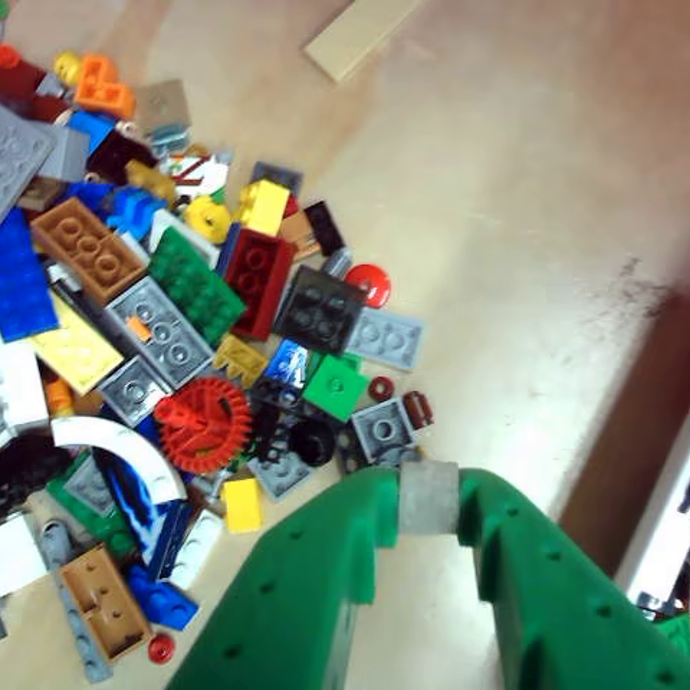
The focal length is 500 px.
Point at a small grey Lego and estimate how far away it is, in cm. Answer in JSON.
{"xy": [426, 496], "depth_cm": 11.8}
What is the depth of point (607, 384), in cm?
18.7
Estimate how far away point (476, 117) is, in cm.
20.1
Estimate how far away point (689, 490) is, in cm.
16.5
